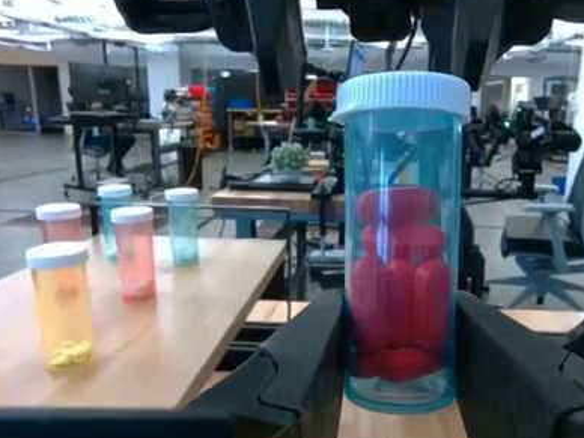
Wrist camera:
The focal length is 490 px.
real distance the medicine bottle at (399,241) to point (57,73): 570 centimeters
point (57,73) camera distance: 512 centimeters
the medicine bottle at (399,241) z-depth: 9 centimeters
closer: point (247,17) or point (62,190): point (247,17)
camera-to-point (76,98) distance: 487 centimeters
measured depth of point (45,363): 26 centimeters
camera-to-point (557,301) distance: 225 centimeters
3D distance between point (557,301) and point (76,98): 448 centimeters
